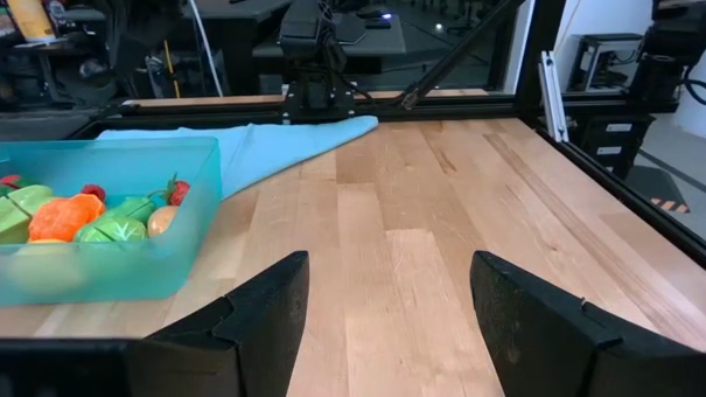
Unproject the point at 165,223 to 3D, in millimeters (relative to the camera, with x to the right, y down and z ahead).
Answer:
(-169, 23, 340)

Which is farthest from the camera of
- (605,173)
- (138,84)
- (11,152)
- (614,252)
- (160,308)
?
(138,84)

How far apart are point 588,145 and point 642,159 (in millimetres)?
2064

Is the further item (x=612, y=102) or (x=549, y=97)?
(x=612, y=102)

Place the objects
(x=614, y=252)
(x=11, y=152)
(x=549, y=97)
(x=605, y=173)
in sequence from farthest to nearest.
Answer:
1. (x=549, y=97)
2. (x=605, y=173)
3. (x=11, y=152)
4. (x=614, y=252)

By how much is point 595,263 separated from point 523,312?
12.71 inches

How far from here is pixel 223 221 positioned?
1.319 feet

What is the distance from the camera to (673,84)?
0.640 metres

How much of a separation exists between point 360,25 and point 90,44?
128.9 centimetres

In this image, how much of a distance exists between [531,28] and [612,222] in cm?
34.3

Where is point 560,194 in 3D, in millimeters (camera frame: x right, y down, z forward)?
(245, -5, 440)

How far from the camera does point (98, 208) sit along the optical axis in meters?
0.374

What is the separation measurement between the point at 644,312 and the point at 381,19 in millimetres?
1091

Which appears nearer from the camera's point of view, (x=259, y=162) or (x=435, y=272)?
(x=435, y=272)

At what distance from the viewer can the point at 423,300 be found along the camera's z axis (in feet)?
0.999

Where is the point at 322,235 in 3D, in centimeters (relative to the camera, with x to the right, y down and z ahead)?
(-3.0, 3.7, 37.9)

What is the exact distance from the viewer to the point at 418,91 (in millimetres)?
615

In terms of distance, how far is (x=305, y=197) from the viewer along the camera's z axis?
0.441 meters

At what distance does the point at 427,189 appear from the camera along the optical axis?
0.453m

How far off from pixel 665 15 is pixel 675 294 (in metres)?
0.516

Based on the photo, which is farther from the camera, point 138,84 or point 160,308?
point 138,84

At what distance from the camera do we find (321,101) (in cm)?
62.5

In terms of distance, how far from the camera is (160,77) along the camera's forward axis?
212.7 cm
